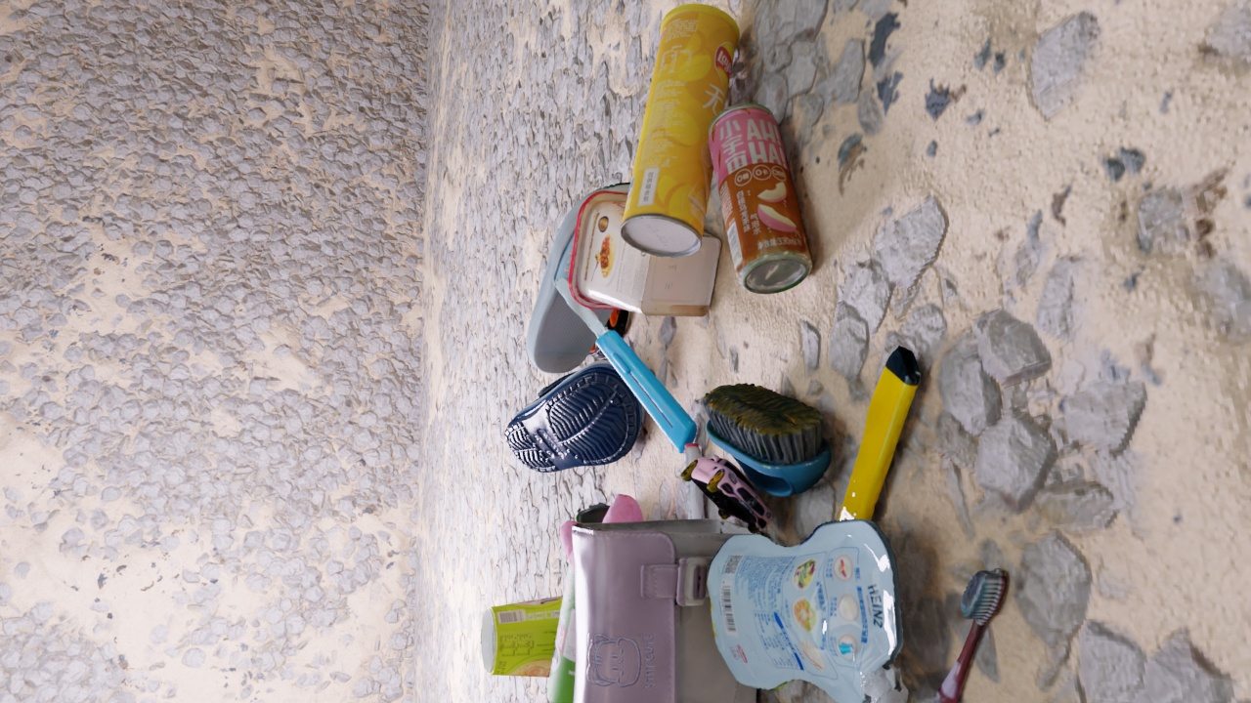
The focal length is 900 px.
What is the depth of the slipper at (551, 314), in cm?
95.6
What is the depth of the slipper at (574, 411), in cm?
104.2
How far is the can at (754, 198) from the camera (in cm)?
69.3
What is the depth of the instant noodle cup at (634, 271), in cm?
85.4
